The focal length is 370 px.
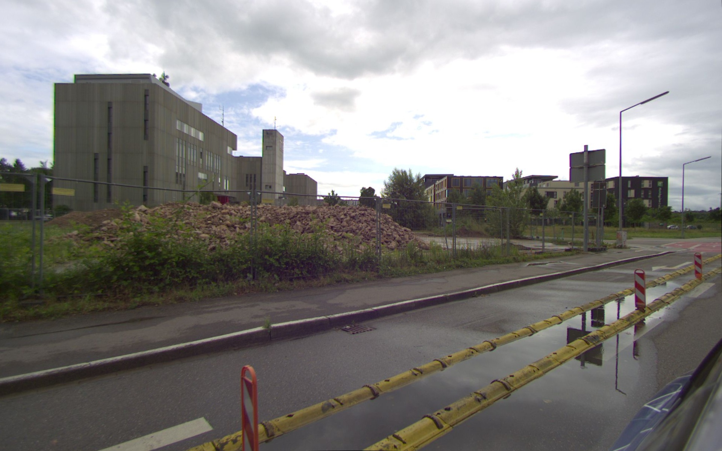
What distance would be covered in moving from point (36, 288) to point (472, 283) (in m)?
8.40

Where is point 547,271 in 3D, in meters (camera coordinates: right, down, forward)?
(5.82, 1.48, 11.36)

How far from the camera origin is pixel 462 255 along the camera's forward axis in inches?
493

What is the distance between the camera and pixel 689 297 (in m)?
7.86

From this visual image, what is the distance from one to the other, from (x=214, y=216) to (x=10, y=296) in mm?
11451

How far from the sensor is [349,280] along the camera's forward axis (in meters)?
8.69

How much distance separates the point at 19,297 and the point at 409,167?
160ft

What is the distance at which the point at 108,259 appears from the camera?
654 centimetres

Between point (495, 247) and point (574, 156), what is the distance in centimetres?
877

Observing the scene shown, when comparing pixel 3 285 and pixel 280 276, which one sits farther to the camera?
pixel 280 276

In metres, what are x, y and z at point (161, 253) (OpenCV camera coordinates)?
(-3.58, 0.58, 6.87)

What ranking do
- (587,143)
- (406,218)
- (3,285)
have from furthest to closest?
(406,218)
(587,143)
(3,285)

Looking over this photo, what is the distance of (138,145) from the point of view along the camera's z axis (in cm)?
6365

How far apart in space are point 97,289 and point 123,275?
42 centimetres

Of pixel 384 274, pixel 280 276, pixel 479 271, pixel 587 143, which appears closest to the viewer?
pixel 280 276

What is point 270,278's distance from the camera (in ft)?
26.0

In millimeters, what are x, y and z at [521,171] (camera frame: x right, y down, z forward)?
(15311, -4413, 34615)

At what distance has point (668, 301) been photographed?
7.29 metres

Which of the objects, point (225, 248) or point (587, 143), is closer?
point (225, 248)

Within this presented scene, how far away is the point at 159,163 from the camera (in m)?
65.2

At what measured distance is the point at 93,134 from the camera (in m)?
64.0

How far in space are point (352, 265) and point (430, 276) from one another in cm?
212
